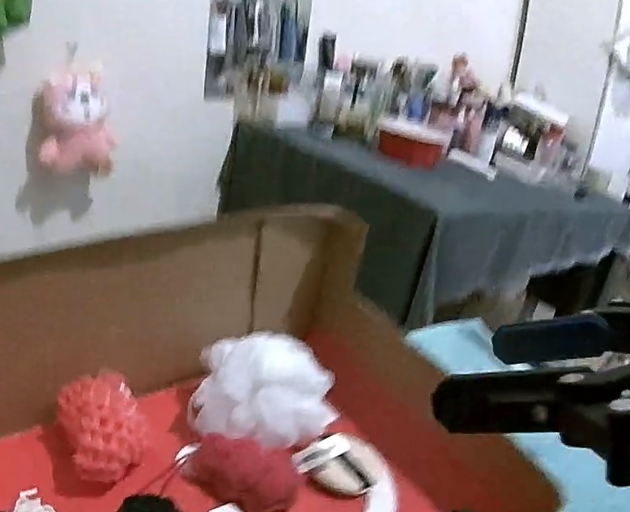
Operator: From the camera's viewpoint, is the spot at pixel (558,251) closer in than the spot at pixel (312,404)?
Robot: No.
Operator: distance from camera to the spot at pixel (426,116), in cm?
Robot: 129.7 centimetres.
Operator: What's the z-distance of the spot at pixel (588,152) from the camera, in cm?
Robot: 163.4 centimetres.
